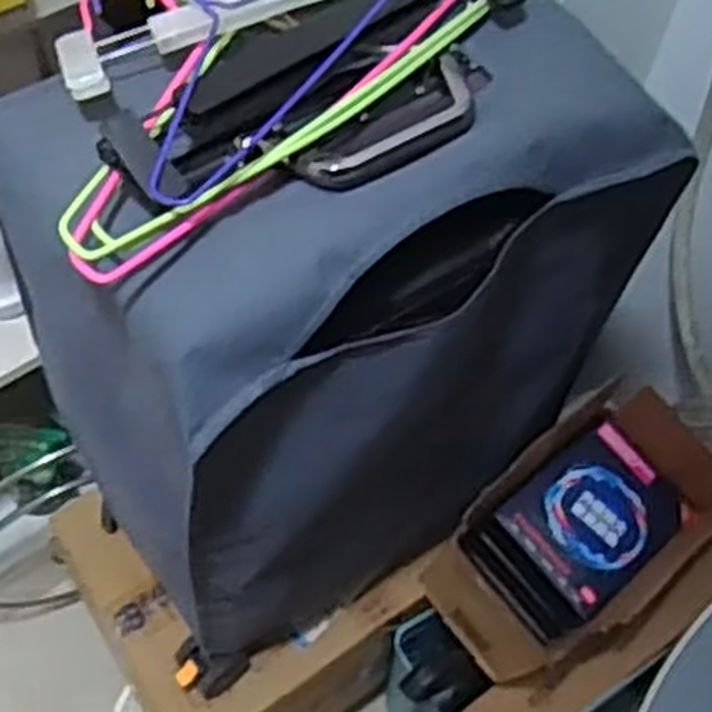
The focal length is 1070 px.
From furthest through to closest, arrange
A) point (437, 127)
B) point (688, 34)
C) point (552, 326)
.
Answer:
point (688, 34)
point (552, 326)
point (437, 127)

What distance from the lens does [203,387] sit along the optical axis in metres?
0.575

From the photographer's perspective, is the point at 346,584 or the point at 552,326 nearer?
the point at 552,326

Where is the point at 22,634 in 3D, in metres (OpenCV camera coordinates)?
(-0.564, 0.470, 1.805)

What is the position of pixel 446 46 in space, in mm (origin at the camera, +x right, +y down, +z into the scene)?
(58, -198, 676)

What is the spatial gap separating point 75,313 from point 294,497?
0.624ft

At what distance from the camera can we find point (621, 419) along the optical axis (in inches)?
39.10

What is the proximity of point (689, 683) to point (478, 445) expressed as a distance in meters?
0.415

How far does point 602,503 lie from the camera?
3.204 feet

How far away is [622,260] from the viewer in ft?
2.562

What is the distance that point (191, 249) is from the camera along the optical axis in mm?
588

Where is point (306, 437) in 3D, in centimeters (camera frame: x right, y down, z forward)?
(-3.1, 5.0, 66.8)

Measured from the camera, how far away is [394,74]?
2.141ft

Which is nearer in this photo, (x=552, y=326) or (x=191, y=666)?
(x=552, y=326)

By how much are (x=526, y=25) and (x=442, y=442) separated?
1.093 feet

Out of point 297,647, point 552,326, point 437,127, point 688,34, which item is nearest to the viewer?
point 437,127

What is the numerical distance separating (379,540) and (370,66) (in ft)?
1.482

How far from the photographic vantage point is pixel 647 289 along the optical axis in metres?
1.070

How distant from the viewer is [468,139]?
636 millimetres

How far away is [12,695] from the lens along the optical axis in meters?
1.796

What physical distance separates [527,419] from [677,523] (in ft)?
0.572

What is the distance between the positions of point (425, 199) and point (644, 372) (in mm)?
574
